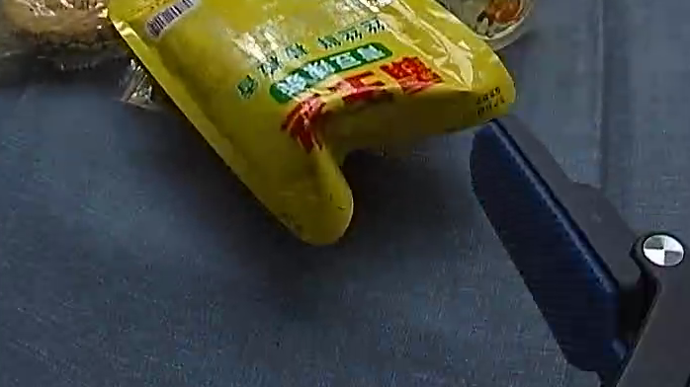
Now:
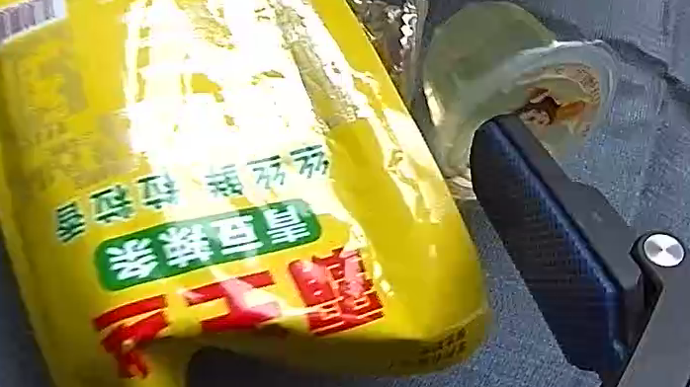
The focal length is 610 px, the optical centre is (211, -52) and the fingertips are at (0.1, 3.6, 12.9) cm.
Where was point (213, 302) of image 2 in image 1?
[346, 87]
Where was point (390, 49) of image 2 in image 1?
out of view
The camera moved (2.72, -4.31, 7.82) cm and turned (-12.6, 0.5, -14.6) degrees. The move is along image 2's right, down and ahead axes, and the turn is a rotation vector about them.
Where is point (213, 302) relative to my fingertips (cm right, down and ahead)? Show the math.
Match in image 1: (346, 87)
Lens distortion: too large to triangulate
Depth by eye ≈ 8.1 cm
Right of the camera ≈ 0.0 cm
Down from the camera ≈ 5.3 cm
From the fingertips = (right, down, depth) - fingertips = (0.0, 5.3, 8.1) - (0.1, 3.6, 12.9) = (-0.1, 1.7, -4.8) cm
Would closing now pinch that exact spot? no
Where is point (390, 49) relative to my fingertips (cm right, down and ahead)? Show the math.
Match in image 1: out of view, so can't triangulate
Depth by eye ≈ 13.8 cm
Right of the camera ≈ 4.2 cm
Down from the camera ≈ 2.4 cm
From the fingertips = (right, down, depth) - fingertips = (4.2, 2.4, 13.8) - (0.1, 3.6, 12.9) = (4.1, -1.2, 0.9) cm
Would closing now pinch that exact spot? maybe
